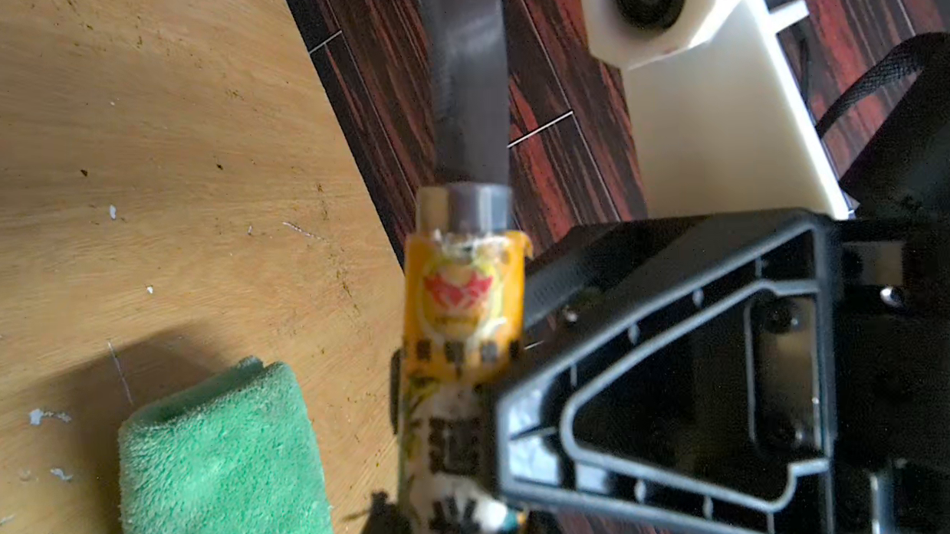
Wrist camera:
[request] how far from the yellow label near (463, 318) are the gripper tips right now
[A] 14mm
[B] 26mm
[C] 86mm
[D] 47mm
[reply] [D] 47mm
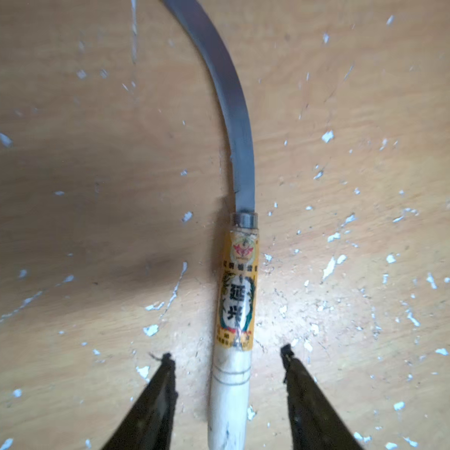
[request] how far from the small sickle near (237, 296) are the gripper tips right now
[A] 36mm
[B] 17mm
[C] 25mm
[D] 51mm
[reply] [D] 51mm
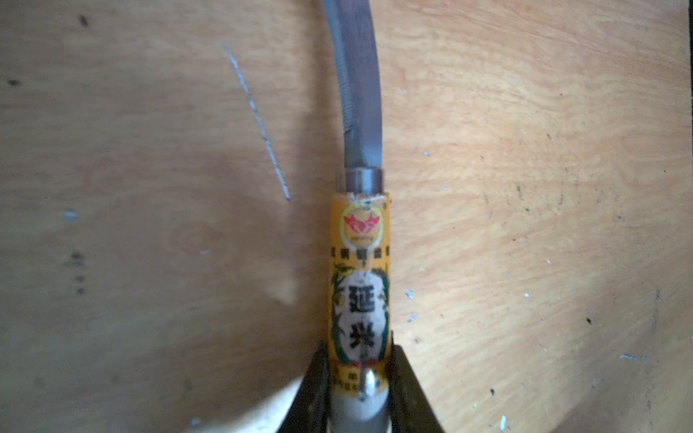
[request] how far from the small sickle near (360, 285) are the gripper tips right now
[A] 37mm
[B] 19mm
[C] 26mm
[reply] [A] 37mm
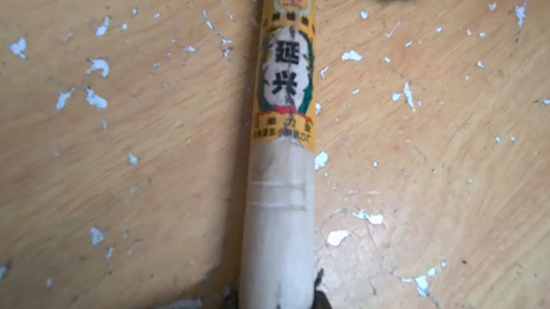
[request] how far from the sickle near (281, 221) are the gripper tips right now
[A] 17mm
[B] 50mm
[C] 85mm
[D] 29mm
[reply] [D] 29mm
